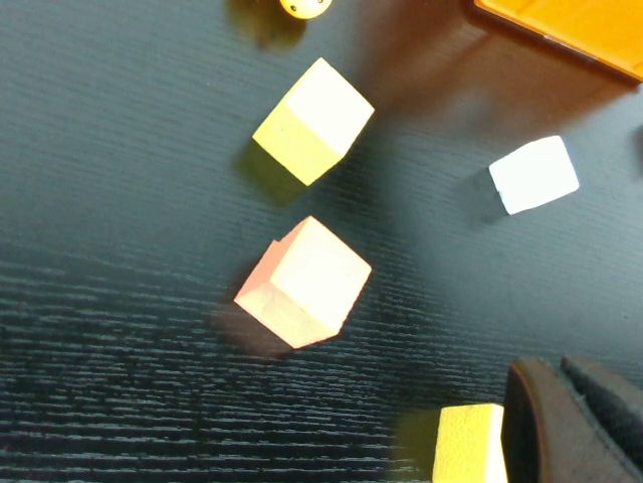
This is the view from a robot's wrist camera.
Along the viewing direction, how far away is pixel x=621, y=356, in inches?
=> 15.7
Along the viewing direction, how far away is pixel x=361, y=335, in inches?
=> 11.9
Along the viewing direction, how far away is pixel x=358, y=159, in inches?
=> 13.2
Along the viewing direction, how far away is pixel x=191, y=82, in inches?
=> 11.6
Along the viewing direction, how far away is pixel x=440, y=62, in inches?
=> 15.6
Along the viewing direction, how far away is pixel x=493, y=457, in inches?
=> 10.9
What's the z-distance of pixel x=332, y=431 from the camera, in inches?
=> 10.9
